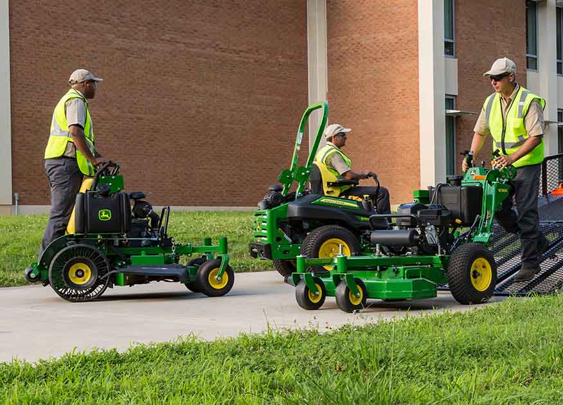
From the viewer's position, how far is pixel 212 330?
6.37m

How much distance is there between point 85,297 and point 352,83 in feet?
68.4

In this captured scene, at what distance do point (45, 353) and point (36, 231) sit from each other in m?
9.32

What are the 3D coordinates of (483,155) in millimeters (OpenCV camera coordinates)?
(6495, -1518, 28719)

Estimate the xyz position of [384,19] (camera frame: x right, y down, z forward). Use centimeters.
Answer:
(318, -567, 2773)

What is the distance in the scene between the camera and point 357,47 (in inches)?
1118

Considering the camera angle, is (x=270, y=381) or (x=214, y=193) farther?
(x=214, y=193)

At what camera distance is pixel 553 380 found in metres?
4.23

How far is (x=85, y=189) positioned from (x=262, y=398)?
5.62 m

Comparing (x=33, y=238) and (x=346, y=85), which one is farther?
(x=346, y=85)

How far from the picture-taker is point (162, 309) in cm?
803

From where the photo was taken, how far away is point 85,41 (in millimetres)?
24406

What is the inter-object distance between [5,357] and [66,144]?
4.20 m

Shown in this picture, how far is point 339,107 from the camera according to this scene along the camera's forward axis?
28969mm

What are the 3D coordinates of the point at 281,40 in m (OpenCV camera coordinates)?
(0.01, -5.24, 28.84)

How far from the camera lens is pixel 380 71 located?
27859 millimetres

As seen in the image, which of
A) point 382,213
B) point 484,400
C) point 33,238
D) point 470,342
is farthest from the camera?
point 33,238

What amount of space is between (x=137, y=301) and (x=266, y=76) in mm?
20121

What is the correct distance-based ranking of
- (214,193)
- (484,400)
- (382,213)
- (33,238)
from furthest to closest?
(214,193), (33,238), (382,213), (484,400)

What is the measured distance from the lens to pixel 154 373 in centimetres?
435

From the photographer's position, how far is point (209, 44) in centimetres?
2698

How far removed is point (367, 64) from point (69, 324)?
73.5 feet

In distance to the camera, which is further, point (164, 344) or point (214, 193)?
point (214, 193)
